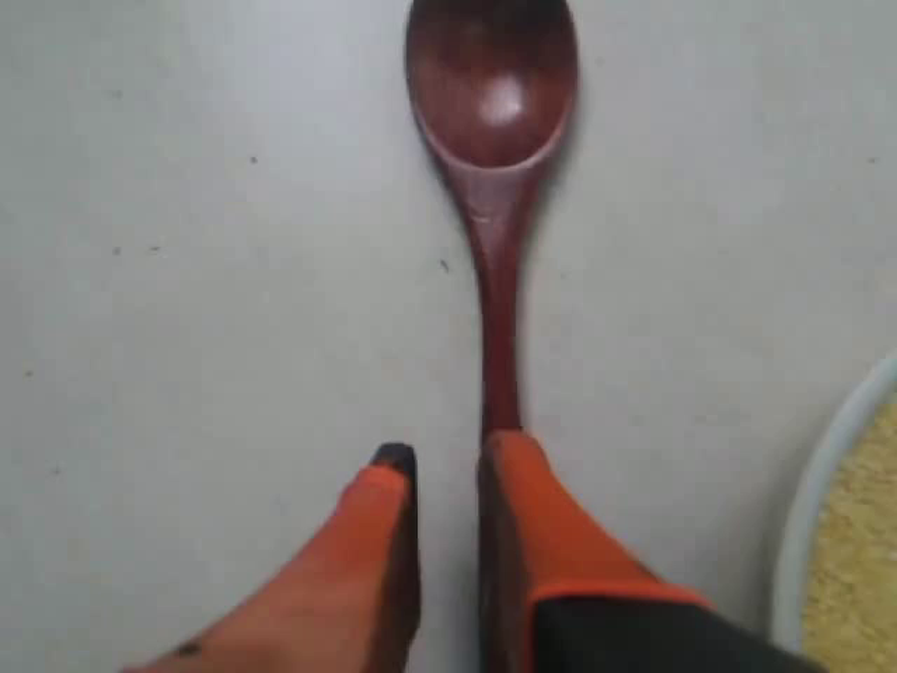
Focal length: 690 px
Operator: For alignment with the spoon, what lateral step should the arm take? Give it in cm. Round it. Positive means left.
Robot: -1
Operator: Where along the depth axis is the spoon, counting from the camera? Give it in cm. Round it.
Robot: 16
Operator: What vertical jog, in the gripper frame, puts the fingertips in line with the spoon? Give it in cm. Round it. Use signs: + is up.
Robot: +7
